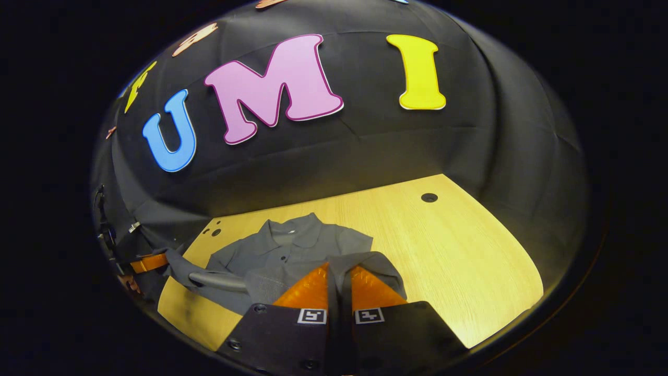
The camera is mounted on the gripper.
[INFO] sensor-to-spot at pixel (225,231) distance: 58.5 cm
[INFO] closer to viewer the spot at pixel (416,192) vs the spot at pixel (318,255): The spot at pixel (318,255)
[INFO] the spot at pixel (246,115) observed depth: 36.7 cm
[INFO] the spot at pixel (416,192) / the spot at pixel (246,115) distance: 58.3 cm
